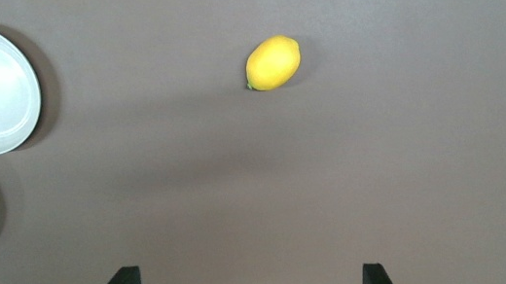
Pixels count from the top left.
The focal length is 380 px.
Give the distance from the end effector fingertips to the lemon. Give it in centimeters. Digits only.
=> 37.6
